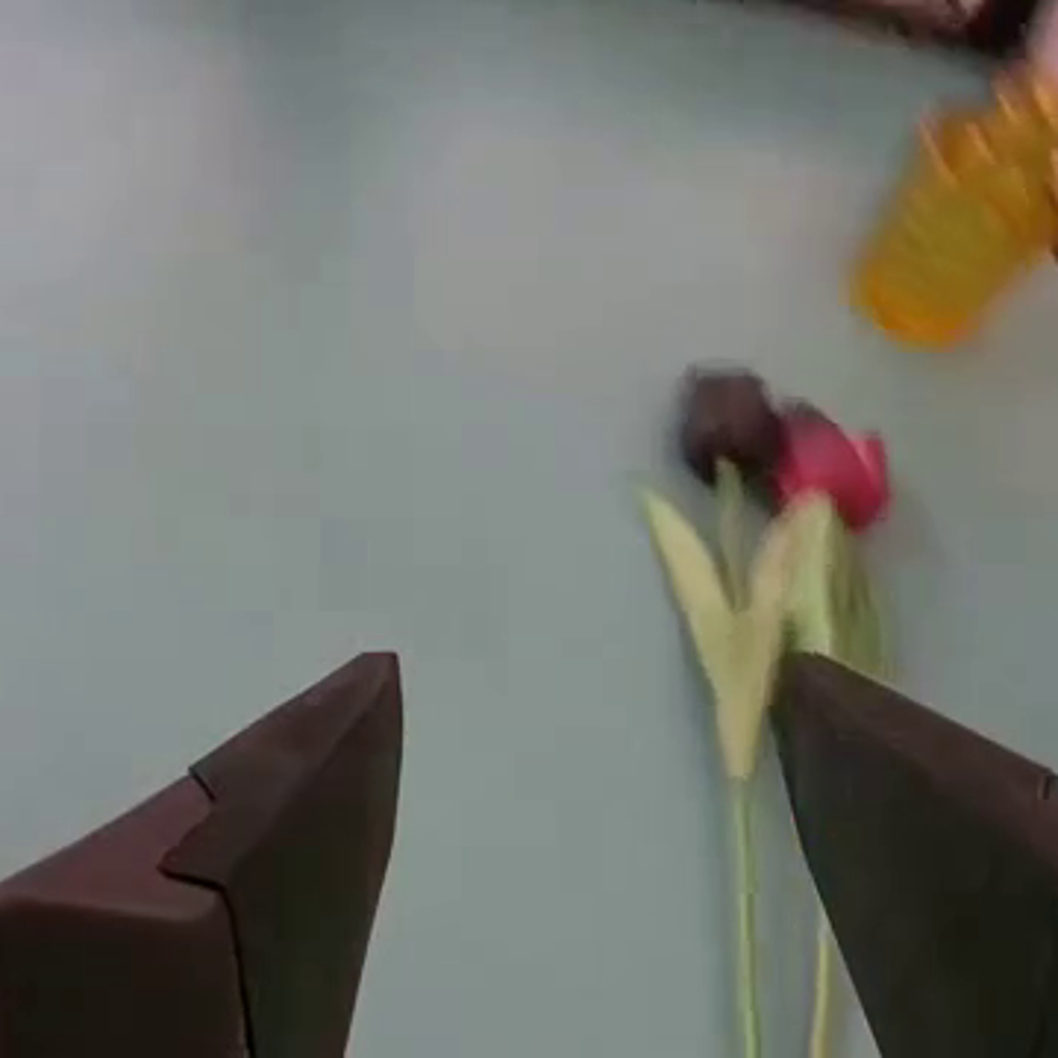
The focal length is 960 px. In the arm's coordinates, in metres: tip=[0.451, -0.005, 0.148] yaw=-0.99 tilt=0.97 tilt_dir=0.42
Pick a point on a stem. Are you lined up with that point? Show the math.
Stem: pixel (739, 783)
Where the gripper would land if lowered vertically: (414, 961)
Offset right in the picture ≈ 0.093 m
Offset up in the picture ≈ 0.052 m
Picture right, in the arm's axes = (cos(yaw), sin(yaw)) = (cos(-0.99), sin(-0.99)) = (0.549, -0.836)
Picture up, in the arm's axes = (-sin(yaw), cos(yaw)) = (0.836, 0.549)
Move = offset right × picture right + offset up × picture up = 0.093 × (0.549, -0.836) + 0.052 × (0.836, 0.549) = (0.095, -0.049) m
Goal = tip + move = (0.451, -0.005) + (0.095, -0.049) = (0.546, -0.054) m
Length of the move = √(0.095² + (-0.049)²) = 0.107 m
Lined up (within 0.02 m)? 0.107 ≥ 0.02, so no
